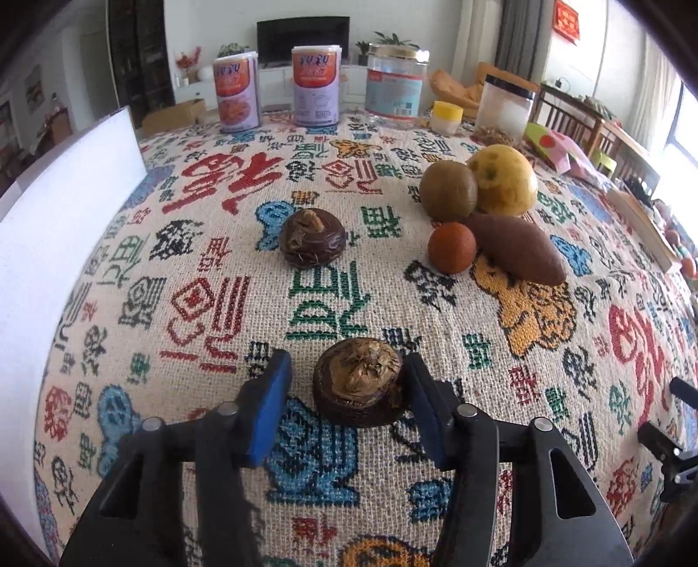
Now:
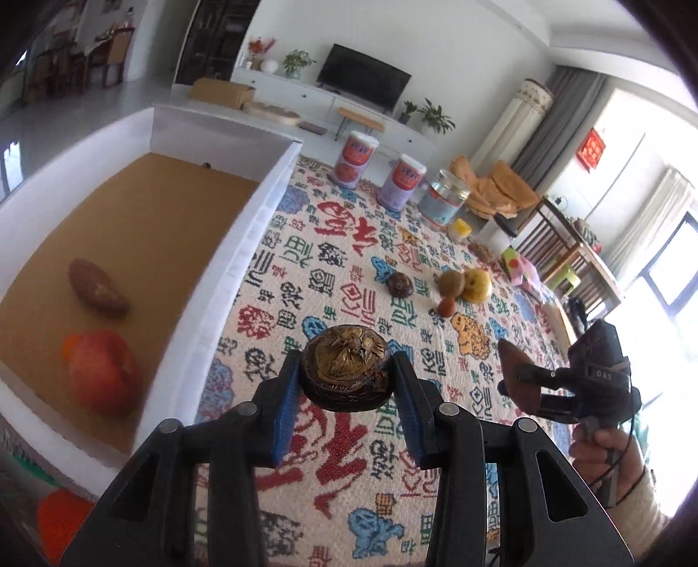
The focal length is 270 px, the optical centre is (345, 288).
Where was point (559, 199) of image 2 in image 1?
[558, 82]
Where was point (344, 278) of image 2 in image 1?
[185, 273]
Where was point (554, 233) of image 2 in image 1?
[569, 119]
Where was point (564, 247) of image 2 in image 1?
[586, 129]
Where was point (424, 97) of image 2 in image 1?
[373, 31]
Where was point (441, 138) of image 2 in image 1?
hidden
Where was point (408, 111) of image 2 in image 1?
[364, 51]
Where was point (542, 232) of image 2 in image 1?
[557, 120]
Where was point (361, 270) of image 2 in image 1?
[227, 242]
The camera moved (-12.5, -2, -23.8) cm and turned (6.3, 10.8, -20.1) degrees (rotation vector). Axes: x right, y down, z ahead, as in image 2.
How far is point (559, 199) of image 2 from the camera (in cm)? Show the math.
Same point in image 1: (558, 82)
Lens distortion: too large to triangulate
Estimated depth ≈ 188.2 cm
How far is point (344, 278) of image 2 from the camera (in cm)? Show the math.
Same point in image 1: (185, 273)
Lens distortion: too large to triangulate
Estimated depth ≈ 37.5 cm
